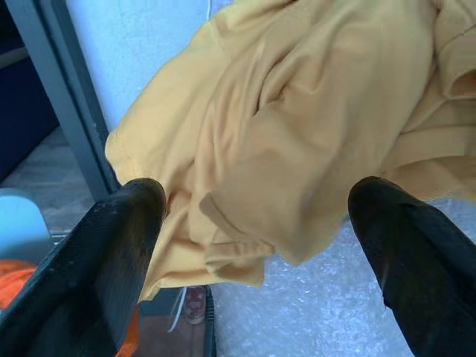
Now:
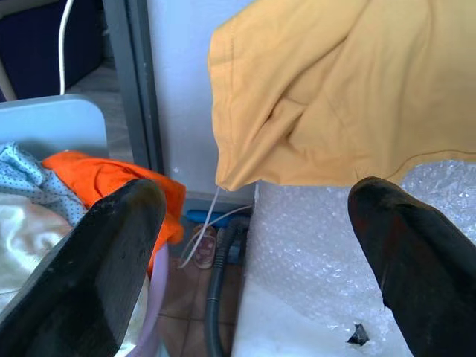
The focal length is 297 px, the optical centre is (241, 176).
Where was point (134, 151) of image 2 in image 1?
hidden
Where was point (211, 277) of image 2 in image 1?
[206, 332]
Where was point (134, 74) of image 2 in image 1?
[85, 133]
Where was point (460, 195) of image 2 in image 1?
hidden
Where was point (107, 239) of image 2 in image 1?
on the gripper
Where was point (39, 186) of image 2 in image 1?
out of view
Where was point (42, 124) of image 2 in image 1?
out of view
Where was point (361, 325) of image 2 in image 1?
out of view
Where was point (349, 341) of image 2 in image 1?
out of view
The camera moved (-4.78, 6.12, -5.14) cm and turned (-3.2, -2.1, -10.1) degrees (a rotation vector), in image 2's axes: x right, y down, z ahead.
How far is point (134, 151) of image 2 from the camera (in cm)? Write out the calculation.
In image 1: hidden, so can't triangulate
Estimated depth ≈ 90.6 cm
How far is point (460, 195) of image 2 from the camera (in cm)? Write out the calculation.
In image 1: hidden, so can't triangulate
Estimated depth ≈ 23.3 cm
